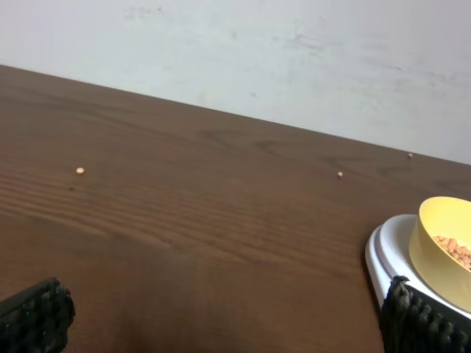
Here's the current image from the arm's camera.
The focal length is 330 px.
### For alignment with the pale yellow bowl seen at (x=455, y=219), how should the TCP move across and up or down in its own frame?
Right by 9.0 inches, down by 4.2 inches.

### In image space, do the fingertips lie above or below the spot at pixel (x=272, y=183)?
Below.

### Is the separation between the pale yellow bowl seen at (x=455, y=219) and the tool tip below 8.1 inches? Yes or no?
No.

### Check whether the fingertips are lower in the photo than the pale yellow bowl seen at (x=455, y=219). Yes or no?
Yes.

